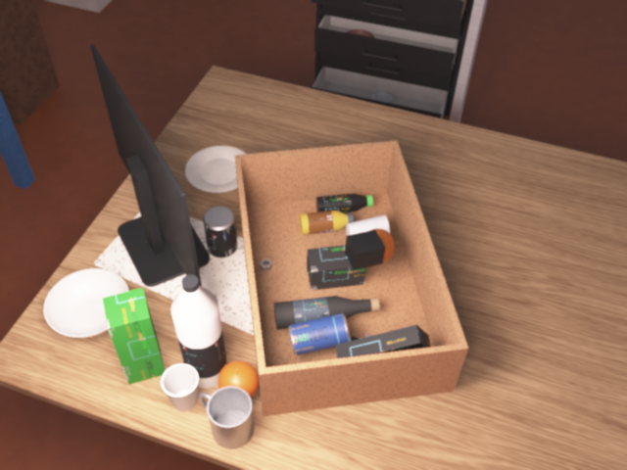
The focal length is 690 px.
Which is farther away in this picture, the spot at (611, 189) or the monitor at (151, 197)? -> spot at (611, 189)
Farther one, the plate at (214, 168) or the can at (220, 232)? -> plate
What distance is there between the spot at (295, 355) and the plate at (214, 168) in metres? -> 0.62
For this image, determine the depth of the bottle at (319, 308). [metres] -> 1.51
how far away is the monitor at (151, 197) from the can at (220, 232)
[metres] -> 0.18
